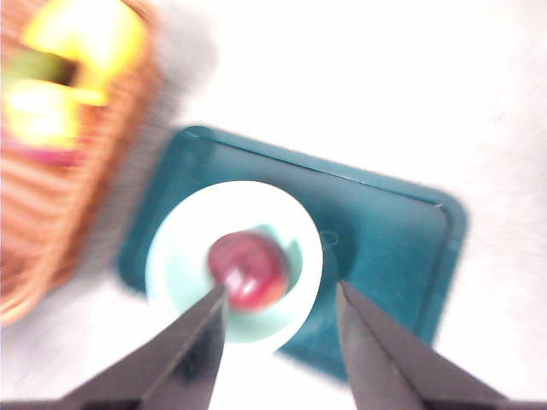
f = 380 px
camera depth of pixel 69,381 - 0.33 m
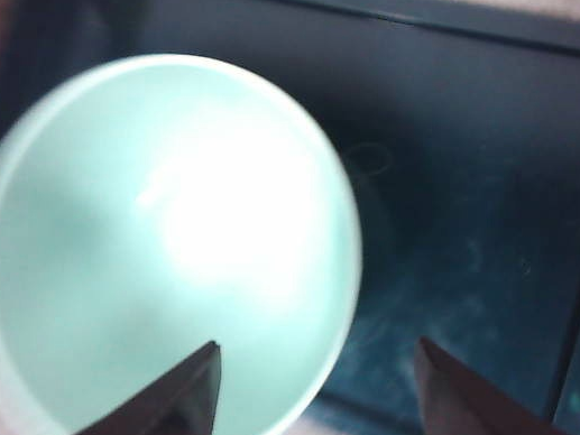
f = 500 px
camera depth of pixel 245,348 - 0.19 m
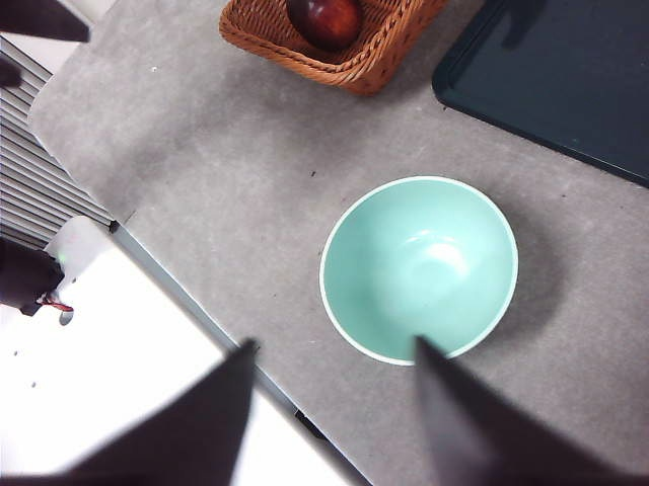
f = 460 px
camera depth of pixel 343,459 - 0.31 m
